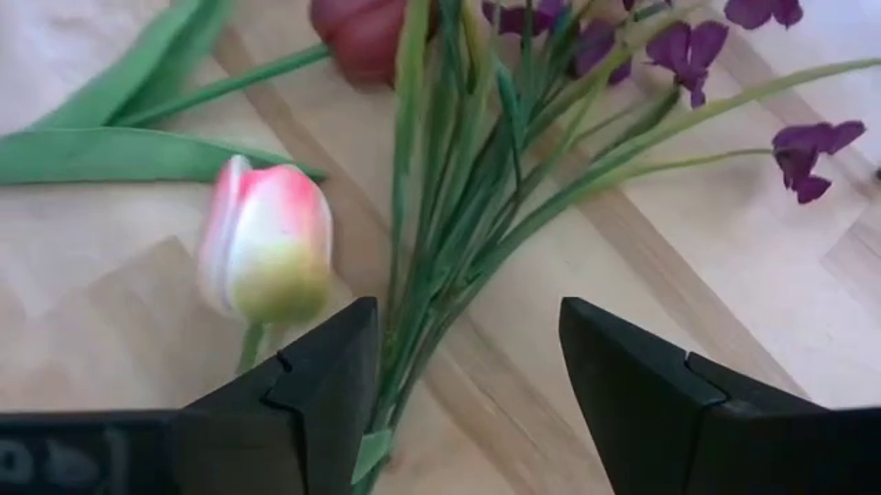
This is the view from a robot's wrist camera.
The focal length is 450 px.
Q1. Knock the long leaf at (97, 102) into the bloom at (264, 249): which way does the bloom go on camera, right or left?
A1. right

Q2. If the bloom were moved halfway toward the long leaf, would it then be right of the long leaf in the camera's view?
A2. yes

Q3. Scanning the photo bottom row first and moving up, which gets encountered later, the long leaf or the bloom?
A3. the long leaf

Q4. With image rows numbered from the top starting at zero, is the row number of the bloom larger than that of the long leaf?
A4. yes

